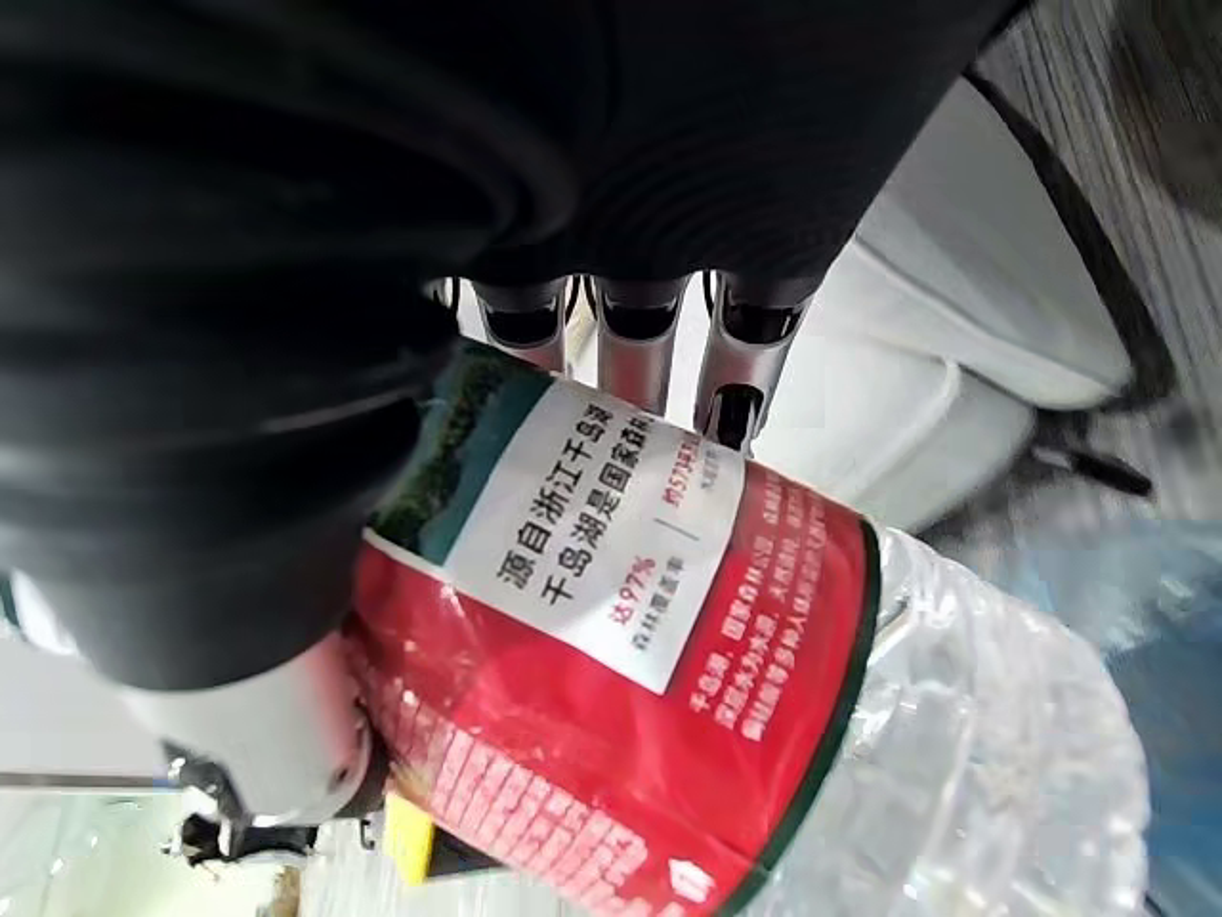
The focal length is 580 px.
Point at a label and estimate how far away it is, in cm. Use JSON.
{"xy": [625, 736], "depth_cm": 7.9}
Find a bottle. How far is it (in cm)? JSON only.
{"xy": [684, 692], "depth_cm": 8.0}
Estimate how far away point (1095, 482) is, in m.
0.557
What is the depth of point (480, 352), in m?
0.096
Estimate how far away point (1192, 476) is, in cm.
49.1
